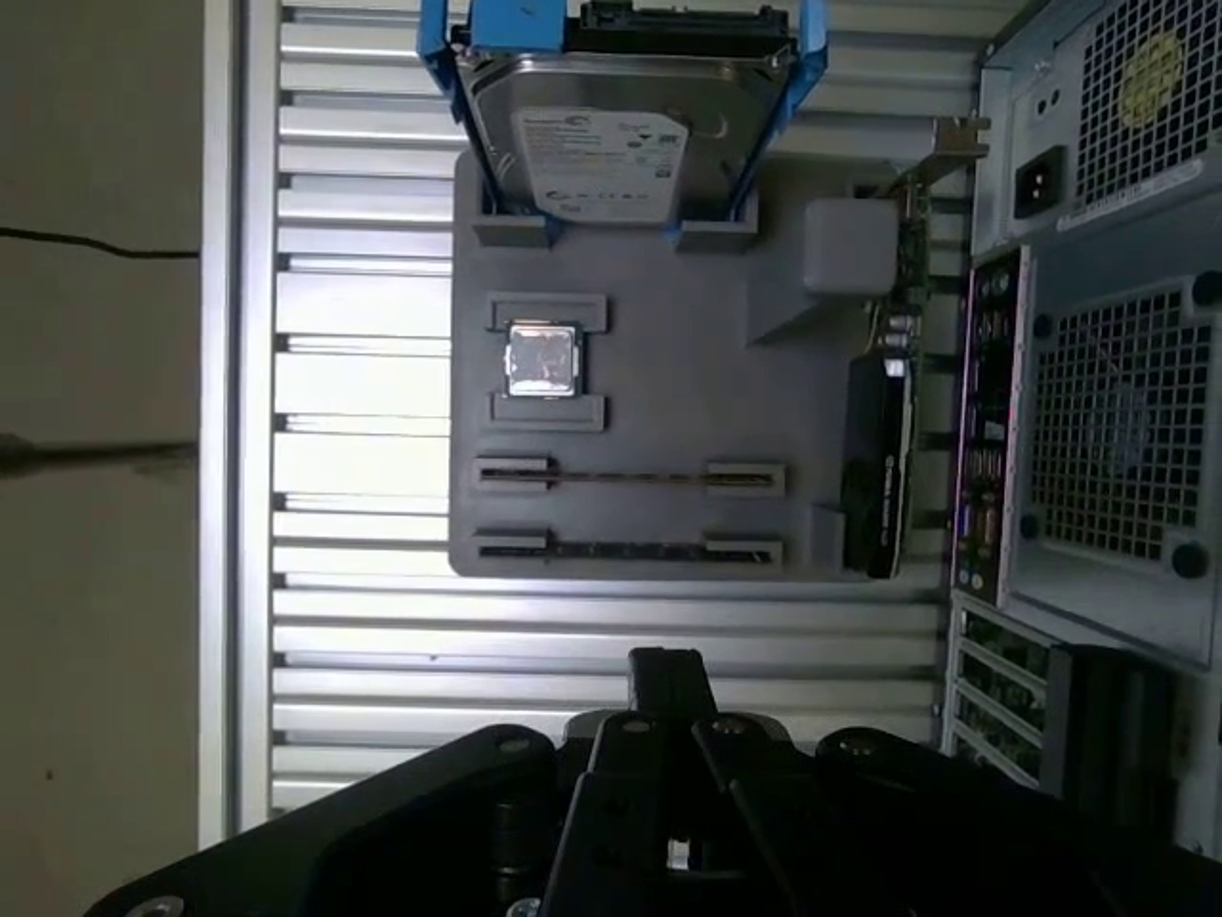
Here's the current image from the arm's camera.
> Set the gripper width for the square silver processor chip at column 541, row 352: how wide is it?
I'd say 3.5 cm.
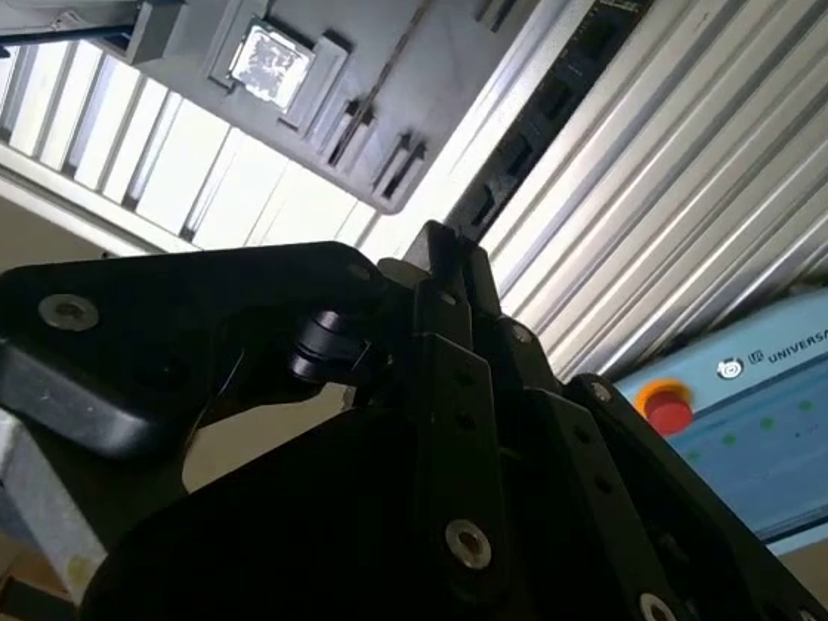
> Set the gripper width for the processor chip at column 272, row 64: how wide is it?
I'd say 3.6 cm.
